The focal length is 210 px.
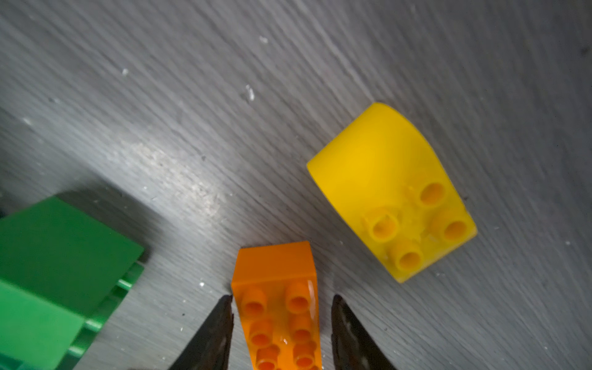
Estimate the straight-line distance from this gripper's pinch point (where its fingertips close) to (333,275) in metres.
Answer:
0.025

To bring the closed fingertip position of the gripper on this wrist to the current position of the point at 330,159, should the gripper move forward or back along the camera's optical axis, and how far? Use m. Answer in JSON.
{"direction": "back", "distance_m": 0.025}

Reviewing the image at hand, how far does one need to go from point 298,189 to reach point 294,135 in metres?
0.020

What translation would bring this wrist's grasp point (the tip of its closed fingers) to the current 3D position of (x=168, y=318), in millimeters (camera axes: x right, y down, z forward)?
(-60, 11, 9)

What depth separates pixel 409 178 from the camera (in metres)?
0.061

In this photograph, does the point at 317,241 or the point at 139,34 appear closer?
the point at 139,34

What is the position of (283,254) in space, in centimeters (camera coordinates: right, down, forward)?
(-0.1, 2.6, 8.5)

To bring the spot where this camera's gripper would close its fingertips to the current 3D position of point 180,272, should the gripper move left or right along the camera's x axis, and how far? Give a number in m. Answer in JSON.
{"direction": "left", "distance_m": 0.048}

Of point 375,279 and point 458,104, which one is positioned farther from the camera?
point 375,279

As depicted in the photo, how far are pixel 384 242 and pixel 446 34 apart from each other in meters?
0.064

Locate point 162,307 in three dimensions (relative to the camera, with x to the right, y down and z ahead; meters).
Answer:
(-0.060, 0.056, 0.102)

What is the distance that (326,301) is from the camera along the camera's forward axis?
103 mm

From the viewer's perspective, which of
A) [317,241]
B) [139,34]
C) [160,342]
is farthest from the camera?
[160,342]

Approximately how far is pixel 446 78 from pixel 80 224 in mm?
142

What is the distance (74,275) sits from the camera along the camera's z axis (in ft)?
0.224

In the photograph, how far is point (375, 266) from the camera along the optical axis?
96 mm

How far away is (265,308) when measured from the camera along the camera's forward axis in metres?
0.077

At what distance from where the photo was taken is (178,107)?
7.0 centimetres

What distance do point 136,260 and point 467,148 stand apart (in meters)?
0.143

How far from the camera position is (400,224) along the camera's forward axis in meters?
0.065

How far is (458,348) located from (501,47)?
0.464 ft

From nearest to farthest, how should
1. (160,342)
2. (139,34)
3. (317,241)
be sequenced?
1. (139,34)
2. (317,241)
3. (160,342)

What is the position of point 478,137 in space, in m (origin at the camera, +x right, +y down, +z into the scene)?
(0.072, -0.017, 0.077)

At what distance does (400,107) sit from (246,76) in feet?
0.176

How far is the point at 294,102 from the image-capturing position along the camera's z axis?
7.1cm

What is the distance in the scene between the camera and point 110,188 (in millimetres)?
80
